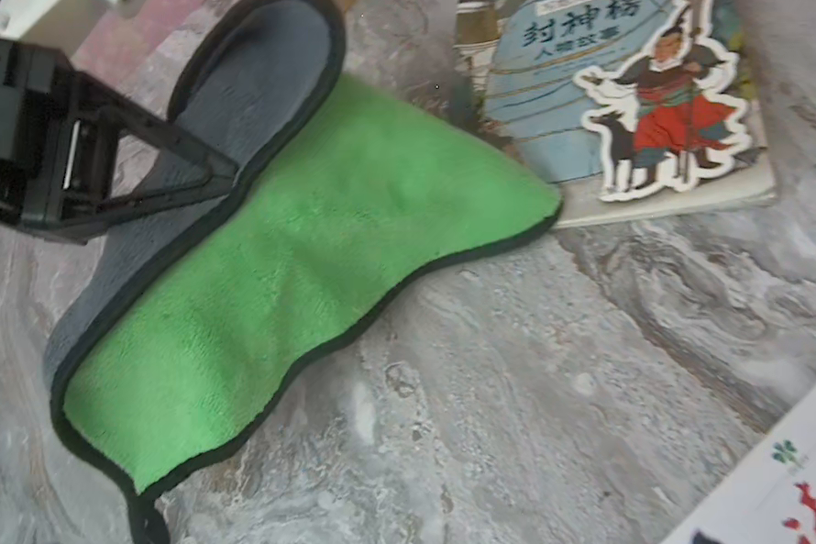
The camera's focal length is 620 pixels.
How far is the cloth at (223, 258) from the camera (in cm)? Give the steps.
Physical size ~ 21.9 cm
Edge pixels: (50, 406), (407, 103)
Size in the image = sqrt((407 - 50)**2 + (406 - 103)**2) = 468 px
Depth = focal length * physical size / size in the image = 620 * 21.9 / 468 = 29.0 cm
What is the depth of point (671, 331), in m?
0.29
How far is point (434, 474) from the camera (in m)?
0.30
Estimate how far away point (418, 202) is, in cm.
32.4
